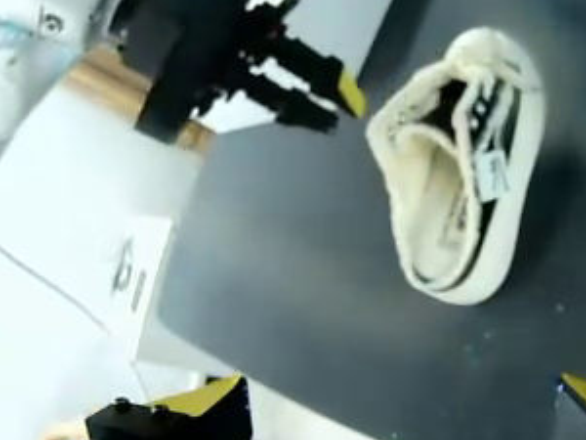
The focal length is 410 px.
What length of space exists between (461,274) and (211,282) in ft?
1.441

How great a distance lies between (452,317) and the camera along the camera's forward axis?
310mm

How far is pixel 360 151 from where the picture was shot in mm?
475

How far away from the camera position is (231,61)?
0.264 m

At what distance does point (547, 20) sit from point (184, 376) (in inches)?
69.24

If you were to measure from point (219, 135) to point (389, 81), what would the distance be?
43.4 centimetres

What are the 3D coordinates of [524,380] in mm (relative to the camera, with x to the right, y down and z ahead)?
(159, 116, 245)

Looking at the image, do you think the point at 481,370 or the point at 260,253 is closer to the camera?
the point at 481,370

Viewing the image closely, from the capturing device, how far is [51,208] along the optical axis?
4.410 ft

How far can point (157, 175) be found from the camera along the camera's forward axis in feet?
5.144

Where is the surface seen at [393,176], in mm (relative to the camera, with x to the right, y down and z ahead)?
(77, -34, 315)

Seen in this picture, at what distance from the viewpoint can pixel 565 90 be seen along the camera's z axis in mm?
297

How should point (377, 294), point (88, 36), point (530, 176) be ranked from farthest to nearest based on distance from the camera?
point (377, 294)
point (530, 176)
point (88, 36)

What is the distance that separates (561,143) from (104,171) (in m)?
1.503

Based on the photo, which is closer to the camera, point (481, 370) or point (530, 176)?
point (481, 370)

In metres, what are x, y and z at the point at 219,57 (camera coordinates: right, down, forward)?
(-0.050, -0.100, 0.244)

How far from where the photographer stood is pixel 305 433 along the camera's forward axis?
4.395 feet

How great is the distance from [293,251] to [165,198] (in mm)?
1210

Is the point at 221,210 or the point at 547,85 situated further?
the point at 221,210

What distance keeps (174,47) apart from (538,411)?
1.089 feet

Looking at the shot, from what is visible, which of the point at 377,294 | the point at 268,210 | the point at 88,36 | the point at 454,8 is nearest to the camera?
the point at 88,36

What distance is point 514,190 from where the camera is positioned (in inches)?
11.17

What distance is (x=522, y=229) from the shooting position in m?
0.289
